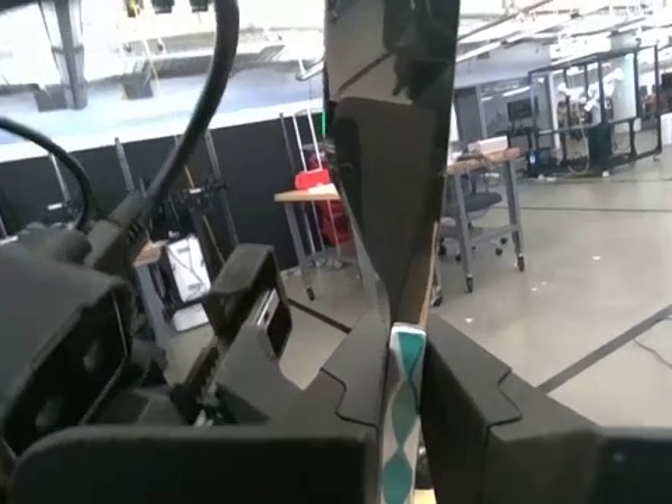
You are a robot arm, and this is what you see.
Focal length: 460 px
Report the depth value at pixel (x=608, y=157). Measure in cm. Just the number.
537.8
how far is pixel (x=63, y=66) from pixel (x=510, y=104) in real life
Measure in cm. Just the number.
463.1
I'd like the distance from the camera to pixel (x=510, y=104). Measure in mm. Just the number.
5312
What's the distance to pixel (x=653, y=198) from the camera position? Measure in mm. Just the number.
4542
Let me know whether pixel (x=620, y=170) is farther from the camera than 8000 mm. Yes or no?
no
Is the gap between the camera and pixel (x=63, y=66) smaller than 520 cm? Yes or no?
yes
